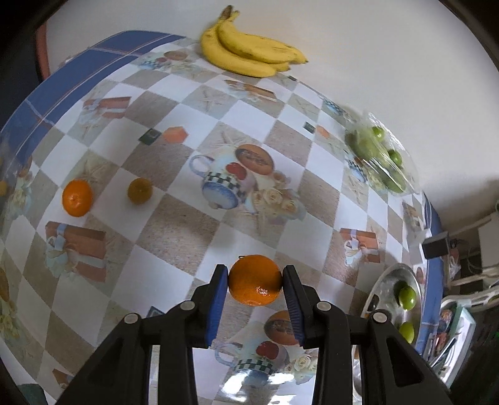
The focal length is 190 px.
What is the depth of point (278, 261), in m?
0.20
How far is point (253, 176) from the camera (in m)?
0.22
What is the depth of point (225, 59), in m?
0.26
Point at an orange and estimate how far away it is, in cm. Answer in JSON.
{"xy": [255, 279], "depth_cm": 11.5}
